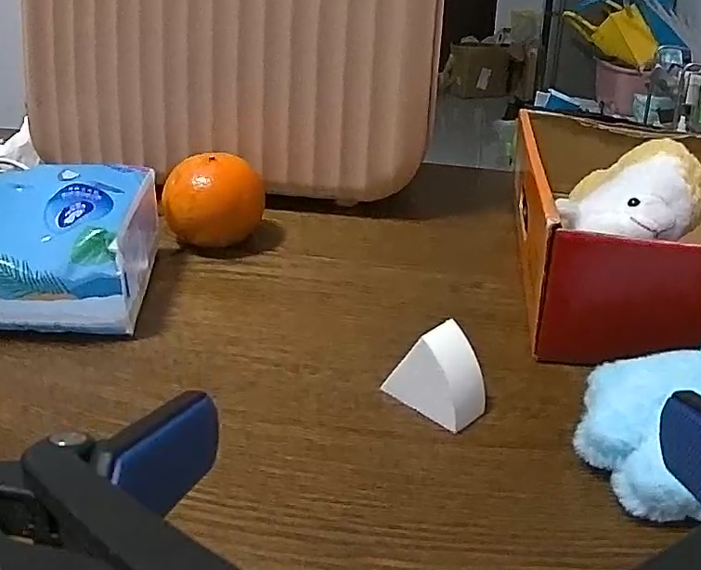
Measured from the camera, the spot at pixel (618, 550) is 21.8cm away.
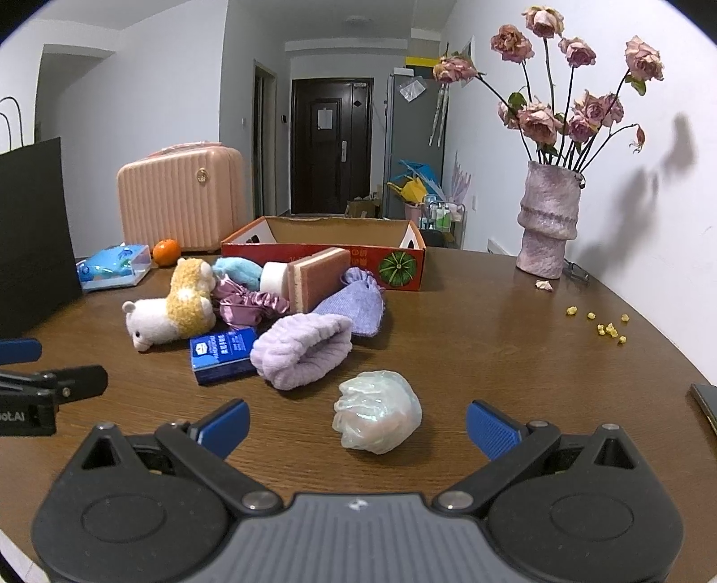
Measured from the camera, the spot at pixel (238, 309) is 36.5cm away.
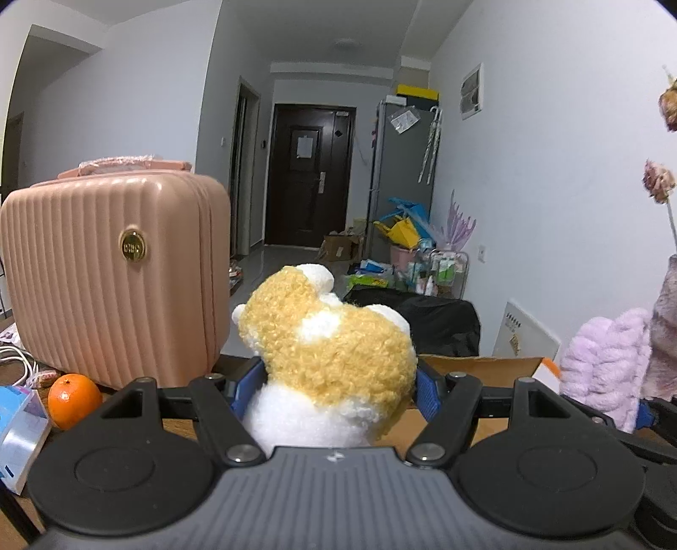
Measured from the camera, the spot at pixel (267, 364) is 12.7cm away.
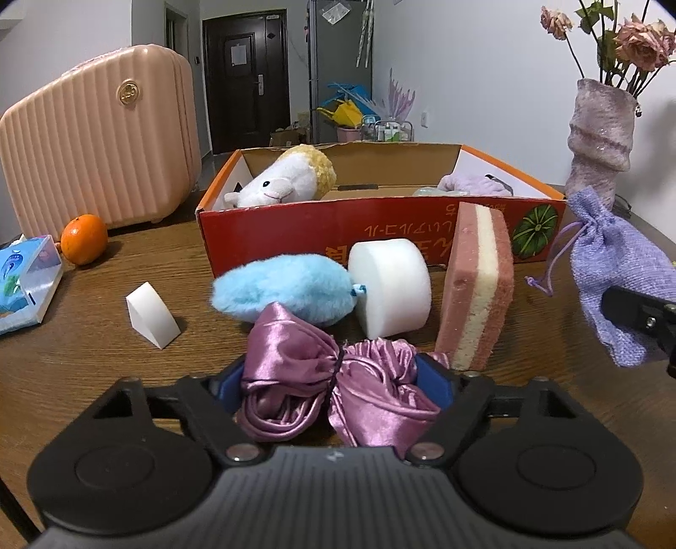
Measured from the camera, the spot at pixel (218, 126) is 392.7cm away.
